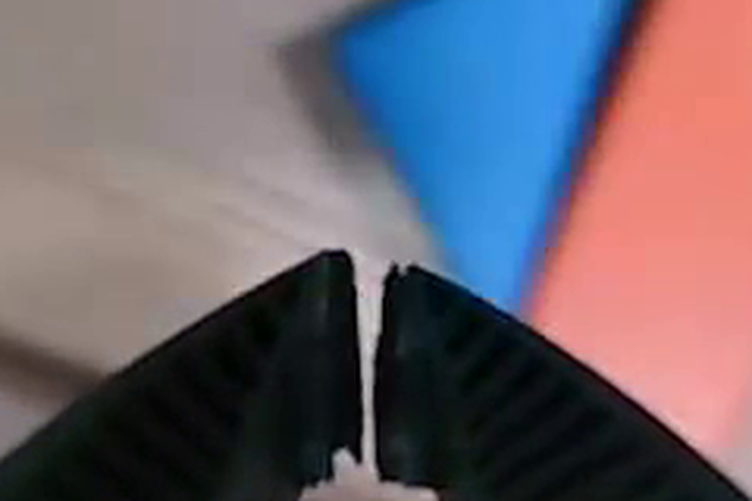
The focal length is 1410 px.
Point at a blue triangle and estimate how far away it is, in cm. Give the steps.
Location: (474, 73)
Opposite edges: (359, 18), (592, 103)
Size in the image = √((592 - 359)² + (103 - 18)²) = 248 px
True size ≈ 2.3 cm
Depth = focal length × true size / size in the image = 1410 × 2.3 / 248 = 13.1 cm
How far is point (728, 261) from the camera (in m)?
0.138
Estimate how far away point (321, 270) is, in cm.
12.3
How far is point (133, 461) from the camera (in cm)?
10.1
